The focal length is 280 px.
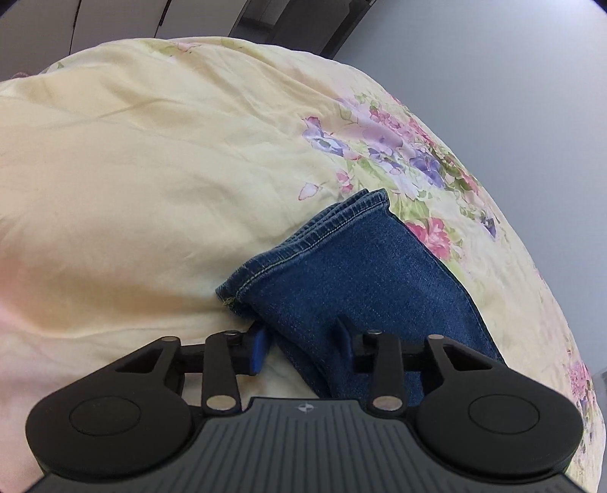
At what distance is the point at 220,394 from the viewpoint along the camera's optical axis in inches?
2.49

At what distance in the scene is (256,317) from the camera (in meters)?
0.131

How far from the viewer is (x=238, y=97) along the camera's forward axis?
0.223m

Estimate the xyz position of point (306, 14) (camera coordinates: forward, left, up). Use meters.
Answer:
(1.570, -0.008, 1.791)

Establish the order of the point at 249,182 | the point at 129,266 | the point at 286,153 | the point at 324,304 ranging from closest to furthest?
the point at 129,266 → the point at 324,304 → the point at 249,182 → the point at 286,153

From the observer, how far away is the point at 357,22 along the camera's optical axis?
1366 millimetres

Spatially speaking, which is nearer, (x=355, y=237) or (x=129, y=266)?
(x=129, y=266)

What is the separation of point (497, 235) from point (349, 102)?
16.52 inches

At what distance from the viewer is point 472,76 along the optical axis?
1.282m

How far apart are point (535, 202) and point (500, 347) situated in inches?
63.88

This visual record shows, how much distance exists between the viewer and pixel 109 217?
0.104 meters

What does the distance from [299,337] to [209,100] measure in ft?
0.623

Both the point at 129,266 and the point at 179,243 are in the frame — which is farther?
the point at 179,243

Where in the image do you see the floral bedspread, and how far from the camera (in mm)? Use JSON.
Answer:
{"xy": [151, 170], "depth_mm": 132}

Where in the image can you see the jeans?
(364, 280)

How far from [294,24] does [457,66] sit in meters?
1.256

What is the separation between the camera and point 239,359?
95 mm

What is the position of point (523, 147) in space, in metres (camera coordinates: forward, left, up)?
(1.247, -1.321, 0.640)

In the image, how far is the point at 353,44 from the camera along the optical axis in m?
1.647
